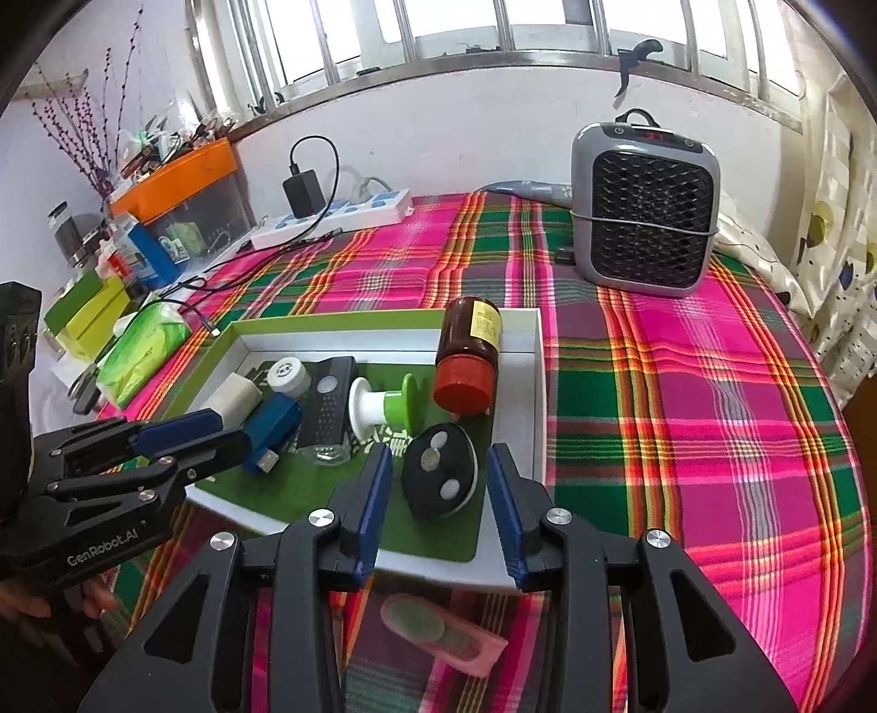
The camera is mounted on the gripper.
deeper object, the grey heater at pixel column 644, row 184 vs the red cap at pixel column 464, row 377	the grey heater
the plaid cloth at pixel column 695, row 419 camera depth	15.1 cm
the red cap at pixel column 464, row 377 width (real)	2.6 cm
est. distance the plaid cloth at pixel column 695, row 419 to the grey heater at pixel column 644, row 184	15.3 cm
